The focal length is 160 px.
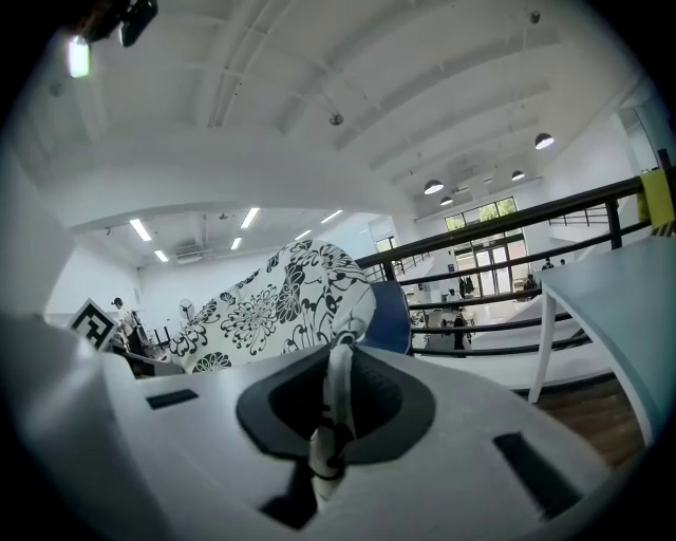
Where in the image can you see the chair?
(391, 314)

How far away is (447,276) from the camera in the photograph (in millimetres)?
858

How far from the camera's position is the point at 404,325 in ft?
2.915

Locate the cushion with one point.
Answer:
(280, 308)
